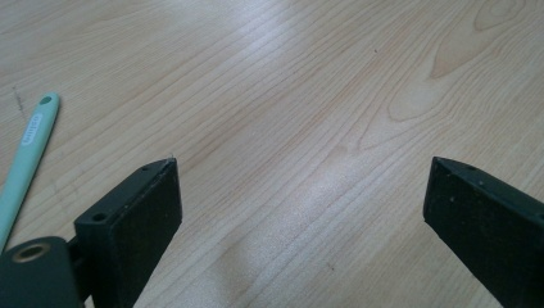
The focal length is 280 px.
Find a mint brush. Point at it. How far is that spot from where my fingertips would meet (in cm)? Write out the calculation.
Where the fingertips would meet: pixel (296, 172), depth: about 11.4 cm
Mint brush: pixel (28, 154), depth: about 16.1 cm
Ahead = object depth - fingertip depth = 16.1 - 11.4 = 4.7 cm
Right of the fingertips: about -15.2 cm
Down from the fingertips: about -0.7 cm
Total distance = sqrt(ahead^2 + right^2 + down^2) = sqrt(4.7^2 + (-15.2)^2 + (-0.7)^2) = 15.9 cm
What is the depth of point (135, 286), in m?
0.07
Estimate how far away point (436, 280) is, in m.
0.11
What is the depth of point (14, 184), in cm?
15.2
